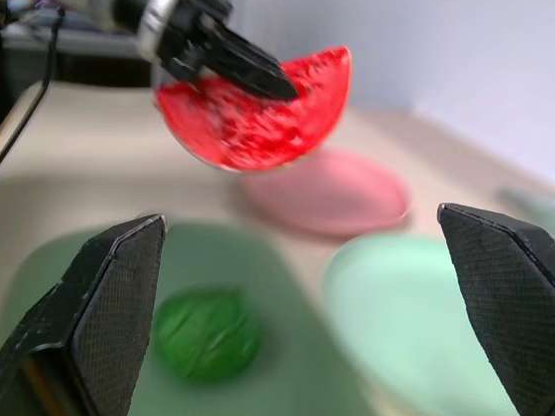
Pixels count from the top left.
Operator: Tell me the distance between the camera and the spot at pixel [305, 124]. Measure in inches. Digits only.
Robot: 13
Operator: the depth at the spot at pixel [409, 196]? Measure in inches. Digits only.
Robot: 22
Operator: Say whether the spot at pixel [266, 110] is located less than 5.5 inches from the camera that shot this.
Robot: No
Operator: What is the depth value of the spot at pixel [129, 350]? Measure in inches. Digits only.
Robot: 3
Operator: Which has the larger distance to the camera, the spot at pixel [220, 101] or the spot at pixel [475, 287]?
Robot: spot at pixel [220, 101]
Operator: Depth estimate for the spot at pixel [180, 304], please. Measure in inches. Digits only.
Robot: 9
